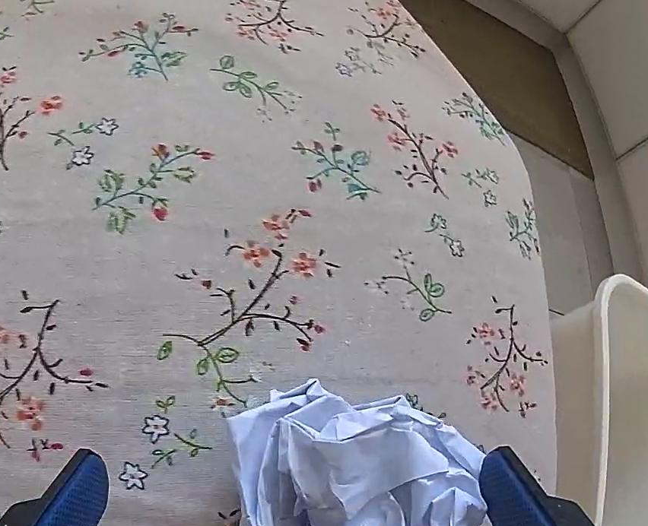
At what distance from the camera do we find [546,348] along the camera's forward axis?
0.223m

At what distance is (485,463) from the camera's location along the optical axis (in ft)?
0.350

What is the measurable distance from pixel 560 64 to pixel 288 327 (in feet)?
3.632

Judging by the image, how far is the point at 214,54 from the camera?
0.217 metres

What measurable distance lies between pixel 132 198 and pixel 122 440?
0.092 m

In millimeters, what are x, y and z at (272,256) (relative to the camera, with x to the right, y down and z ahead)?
(-20, -3, 185)

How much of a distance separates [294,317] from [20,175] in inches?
4.96

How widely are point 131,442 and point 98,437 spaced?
0.011m

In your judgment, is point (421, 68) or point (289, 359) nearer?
point (289, 359)

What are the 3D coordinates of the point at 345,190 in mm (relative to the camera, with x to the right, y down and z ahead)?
(10, -33, 212)

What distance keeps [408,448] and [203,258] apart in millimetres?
103

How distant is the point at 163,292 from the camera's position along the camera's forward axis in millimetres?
163

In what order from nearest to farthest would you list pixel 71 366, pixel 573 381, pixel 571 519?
1. pixel 571 519
2. pixel 71 366
3. pixel 573 381

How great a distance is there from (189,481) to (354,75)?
0.709ft

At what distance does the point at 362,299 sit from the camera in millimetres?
193

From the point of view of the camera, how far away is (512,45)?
90.3cm

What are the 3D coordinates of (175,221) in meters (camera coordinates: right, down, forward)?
(-0.057, -0.017, 0.175)

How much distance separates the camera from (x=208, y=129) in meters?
0.198

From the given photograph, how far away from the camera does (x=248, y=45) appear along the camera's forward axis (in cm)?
22.7

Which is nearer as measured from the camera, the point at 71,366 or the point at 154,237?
the point at 71,366

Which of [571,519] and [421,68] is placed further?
[421,68]

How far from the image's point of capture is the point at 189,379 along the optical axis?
0.505 ft

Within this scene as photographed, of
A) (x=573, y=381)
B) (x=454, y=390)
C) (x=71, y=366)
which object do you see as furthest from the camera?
(x=573, y=381)
